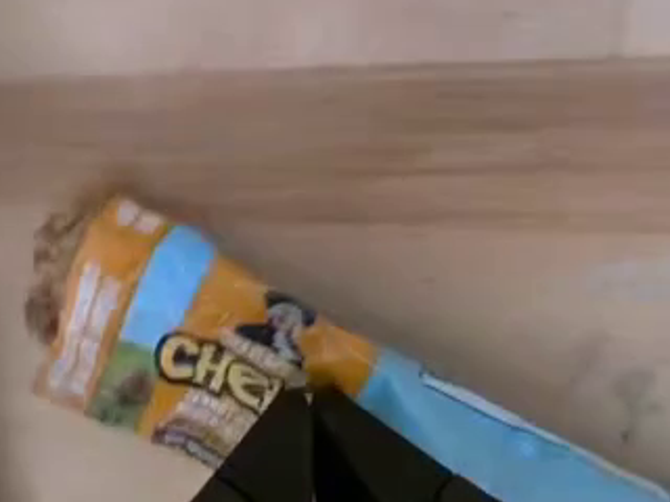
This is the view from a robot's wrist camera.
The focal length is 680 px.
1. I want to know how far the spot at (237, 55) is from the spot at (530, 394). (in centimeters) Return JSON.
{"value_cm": 7.8}
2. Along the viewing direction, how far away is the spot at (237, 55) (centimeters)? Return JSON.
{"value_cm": 11.2}
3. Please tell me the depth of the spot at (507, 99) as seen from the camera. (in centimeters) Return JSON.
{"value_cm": 10.9}
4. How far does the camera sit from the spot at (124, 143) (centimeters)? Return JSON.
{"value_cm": 12.0}
